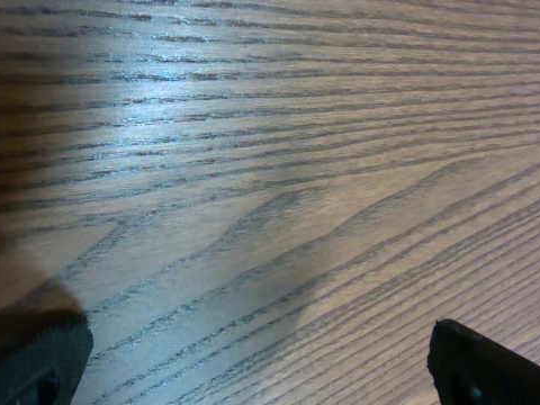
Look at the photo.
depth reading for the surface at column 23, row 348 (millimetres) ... 70
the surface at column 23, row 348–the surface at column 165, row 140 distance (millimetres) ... 56
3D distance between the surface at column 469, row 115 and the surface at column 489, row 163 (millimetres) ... 30
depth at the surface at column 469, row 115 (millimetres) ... 152
